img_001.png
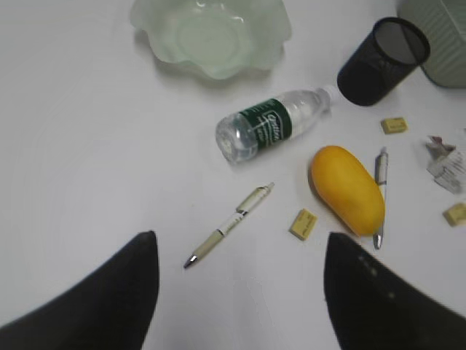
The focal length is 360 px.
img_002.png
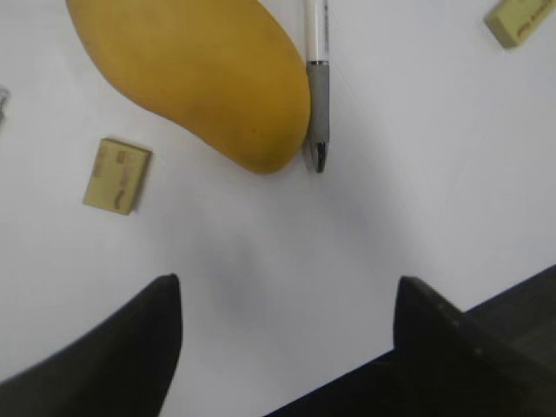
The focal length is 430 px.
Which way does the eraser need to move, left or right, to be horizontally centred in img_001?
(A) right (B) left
(B) left
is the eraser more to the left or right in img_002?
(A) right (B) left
(B) left
